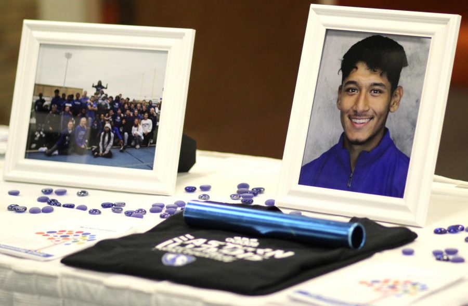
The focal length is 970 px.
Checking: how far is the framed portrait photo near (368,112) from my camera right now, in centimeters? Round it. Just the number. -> 146
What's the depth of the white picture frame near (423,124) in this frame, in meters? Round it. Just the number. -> 1.43
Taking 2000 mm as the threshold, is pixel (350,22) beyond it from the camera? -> No
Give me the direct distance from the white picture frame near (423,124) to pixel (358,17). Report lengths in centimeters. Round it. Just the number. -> 20
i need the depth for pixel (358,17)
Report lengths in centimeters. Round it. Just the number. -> 150
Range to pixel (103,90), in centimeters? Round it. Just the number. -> 162
